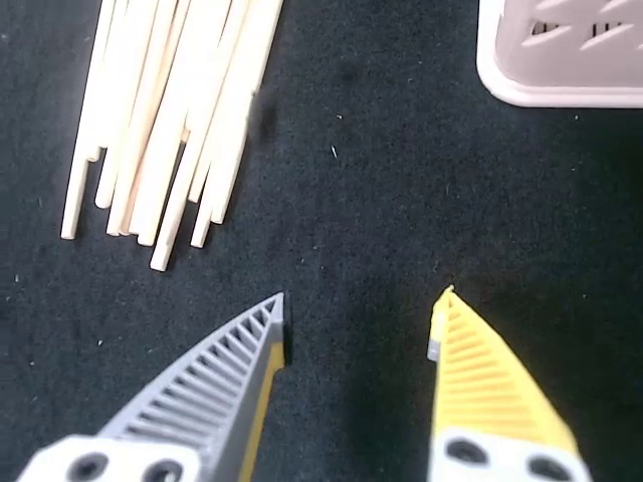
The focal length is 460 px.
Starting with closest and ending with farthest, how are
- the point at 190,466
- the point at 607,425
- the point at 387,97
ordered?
the point at 190,466 → the point at 607,425 → the point at 387,97

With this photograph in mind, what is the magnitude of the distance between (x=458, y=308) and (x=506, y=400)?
0.113 ft

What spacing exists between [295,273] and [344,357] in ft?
0.110

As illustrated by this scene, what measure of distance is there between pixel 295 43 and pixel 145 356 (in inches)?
5.41

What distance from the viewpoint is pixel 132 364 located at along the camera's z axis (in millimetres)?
166

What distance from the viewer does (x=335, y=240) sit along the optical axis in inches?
6.44

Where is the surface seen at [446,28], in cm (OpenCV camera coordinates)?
(5.3, -8.0, 17.9)

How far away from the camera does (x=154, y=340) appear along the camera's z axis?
6.58 inches

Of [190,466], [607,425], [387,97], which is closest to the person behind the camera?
[190,466]

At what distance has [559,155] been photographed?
15.7 centimetres

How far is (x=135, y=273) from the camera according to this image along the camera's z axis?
0.176 meters

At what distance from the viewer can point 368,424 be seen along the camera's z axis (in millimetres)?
145

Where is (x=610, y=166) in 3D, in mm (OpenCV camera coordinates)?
(100, -23, 153)

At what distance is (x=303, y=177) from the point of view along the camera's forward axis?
0.567 ft

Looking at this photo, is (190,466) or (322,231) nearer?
(190,466)

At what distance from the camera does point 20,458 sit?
16.5 centimetres

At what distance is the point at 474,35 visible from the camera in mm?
176

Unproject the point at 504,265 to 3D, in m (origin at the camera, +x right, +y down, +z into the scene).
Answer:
(0.064, 0.010, 0.150)

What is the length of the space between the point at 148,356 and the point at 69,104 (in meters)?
0.120

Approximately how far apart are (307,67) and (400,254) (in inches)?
3.40

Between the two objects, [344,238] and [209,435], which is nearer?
[209,435]

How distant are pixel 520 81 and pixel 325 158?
2.89 inches

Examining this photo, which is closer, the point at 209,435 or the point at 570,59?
the point at 209,435
